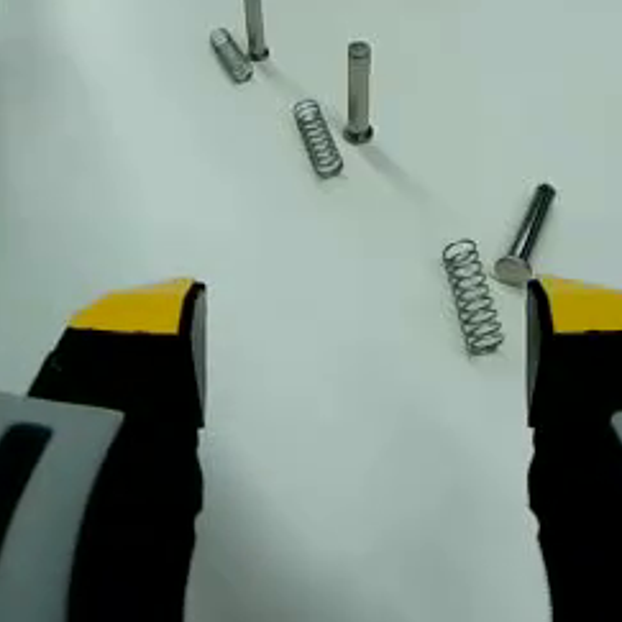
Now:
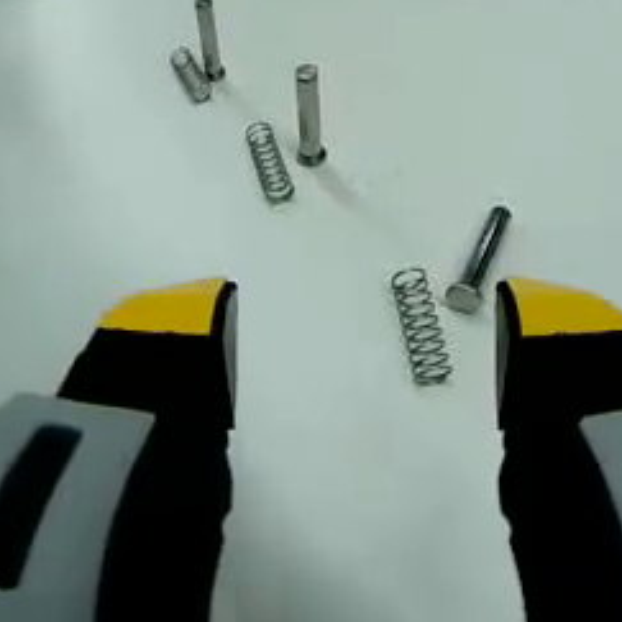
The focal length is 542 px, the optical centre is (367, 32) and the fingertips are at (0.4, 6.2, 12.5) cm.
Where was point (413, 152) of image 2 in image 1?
[457, 132]
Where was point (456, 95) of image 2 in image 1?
[497, 81]
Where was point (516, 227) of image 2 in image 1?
[558, 206]
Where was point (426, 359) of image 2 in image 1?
[478, 329]
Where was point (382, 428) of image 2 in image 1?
[424, 403]
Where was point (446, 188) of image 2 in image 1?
[491, 167]
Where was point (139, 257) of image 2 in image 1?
[180, 232]
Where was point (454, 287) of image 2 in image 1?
[503, 260]
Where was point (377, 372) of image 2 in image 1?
[424, 344]
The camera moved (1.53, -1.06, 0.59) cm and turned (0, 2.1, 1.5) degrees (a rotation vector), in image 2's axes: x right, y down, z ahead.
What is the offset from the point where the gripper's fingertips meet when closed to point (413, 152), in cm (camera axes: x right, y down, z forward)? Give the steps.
In image 1: (457, 132)
Lens distortion: small
With the camera's turn undone = (457, 132) rotated by (0, -2.1, -1.5) degrees = (439, 129)
Disparity in x = 439 − 413 = 26 px
Pixels from centre = 439 − 367 = 72 px
Depth = (focal length × move right − pixels from centre × move ahead) ÷ disparity = (542 × 1.53 − 72 × 0.59) ÷ 26 = (829.26 − 42.48) ÷ 26 = 786.78 ÷ 26 = 30.3 cm
Right of the camera = (x − centre x) × depth ÷ focal length = (413 − 367) × 30.3 ÷ 542 = 2.6 cm
Down from the camera = (y − centre y) × depth ÷ focal length = (152 − 32) × 30.3 ÷ 542 = 6.7 cm
From the fingertips = (right, down, depth) − fingertips = (2.6, 6.7, 30.3) − (0.4, 6.2, 12.5) = (2.2, 0.5, 17.8) cm
Between the fingers? no
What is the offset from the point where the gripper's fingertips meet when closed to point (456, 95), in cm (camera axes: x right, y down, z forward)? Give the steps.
In image 1: (497, 81)
Lens distortion: too large to triangulate
Depth ≈ 34.4 cm
Right of the camera = (x − centre x) × depth ÷ focal length = (456 − 367) × 34.4 ÷ 542 = 5.6 cm
Down from the camera = (y − centre y) × depth ÷ focal length = (95 − 32) × 34.4 ÷ 542 = 4.0 cm
From the fingertips = (right, down, depth) − fingertips = (5.6, 4.0, 34.4) − (0.4, 6.2, 12.5) = (5.2, -2.2, 21.9) cm
Between the fingers? no
